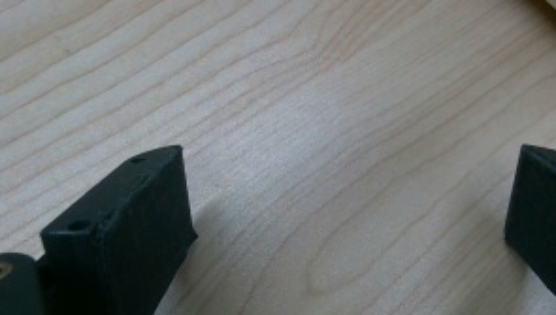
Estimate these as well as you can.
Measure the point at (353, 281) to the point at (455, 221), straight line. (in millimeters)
roughly 31 mm
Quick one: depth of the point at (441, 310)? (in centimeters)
That's 9.2 cm.
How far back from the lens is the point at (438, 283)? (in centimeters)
It's about 9.5 cm away.
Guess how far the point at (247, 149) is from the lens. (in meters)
The point at (247, 149) sits about 0.116 m away.
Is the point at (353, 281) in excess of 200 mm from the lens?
no
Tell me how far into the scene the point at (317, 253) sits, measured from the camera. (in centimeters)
About 10.2 cm.
